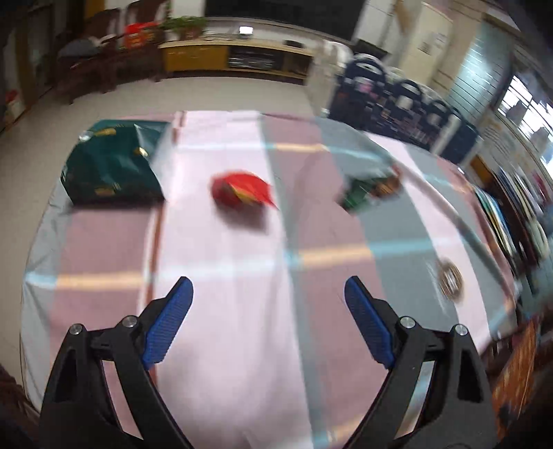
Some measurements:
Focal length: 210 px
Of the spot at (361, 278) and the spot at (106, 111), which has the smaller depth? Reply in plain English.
The spot at (361, 278) is nearer the lens.
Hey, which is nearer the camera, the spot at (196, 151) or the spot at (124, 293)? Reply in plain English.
Closer: the spot at (124, 293)
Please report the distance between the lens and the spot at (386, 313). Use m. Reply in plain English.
Its depth is about 0.07 m.
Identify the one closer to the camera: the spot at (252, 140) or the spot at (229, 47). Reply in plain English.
That's the spot at (252, 140).
